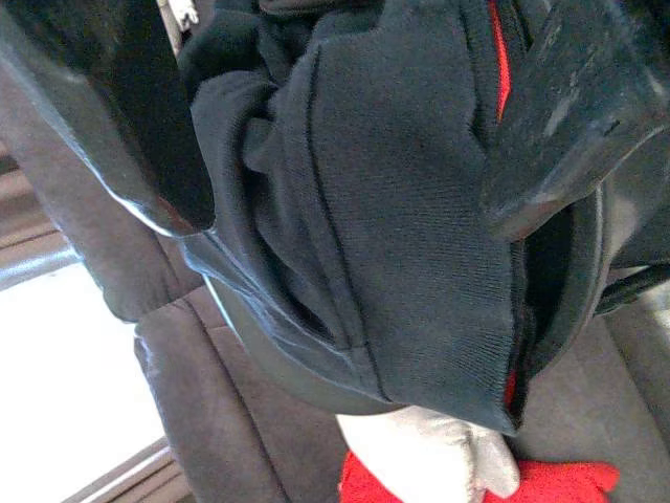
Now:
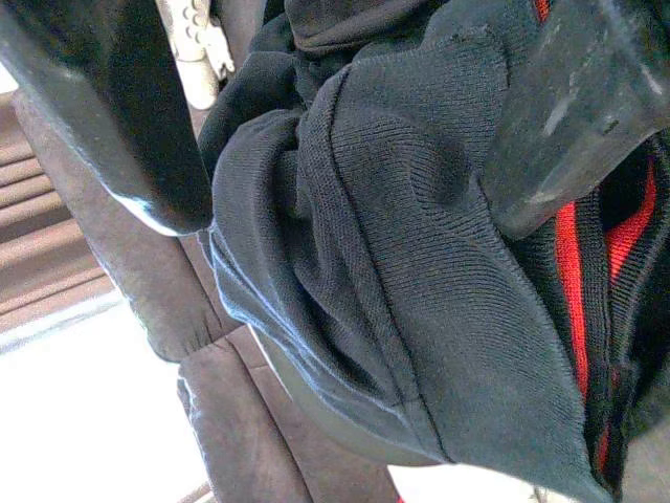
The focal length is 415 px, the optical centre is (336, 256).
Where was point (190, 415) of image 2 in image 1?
[147, 373]
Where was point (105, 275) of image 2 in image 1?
[57, 230]
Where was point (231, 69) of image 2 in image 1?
[195, 21]
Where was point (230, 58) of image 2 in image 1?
[194, 8]
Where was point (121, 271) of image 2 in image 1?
[75, 228]
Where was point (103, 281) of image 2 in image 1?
[54, 237]
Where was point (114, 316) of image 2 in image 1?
[69, 274]
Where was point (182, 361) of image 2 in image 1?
[140, 320]
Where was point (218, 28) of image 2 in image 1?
out of view
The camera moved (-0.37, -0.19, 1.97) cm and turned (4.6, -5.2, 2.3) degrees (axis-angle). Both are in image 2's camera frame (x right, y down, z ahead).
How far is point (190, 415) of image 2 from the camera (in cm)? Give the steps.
In image 1: (147, 373)
Lens distortion: small
Corrected for the turn = (147, 373) rotated by (-4.6, 5.2, -2.3) degrees = (192, 412)
Shift in y = 412 - 415 = -3 px, too small to triangulate
Estimated depth ~ 91.6 cm
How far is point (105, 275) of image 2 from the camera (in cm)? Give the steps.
In image 1: (57, 230)
Lens distortion: small
Corrected for the turn = (57, 230) rotated by (-4.6, 5.2, -2.3) degrees = (109, 274)
Shift in x = 109 - 105 = 4 px, too small to triangulate
Estimated depth ~ 107.3 cm
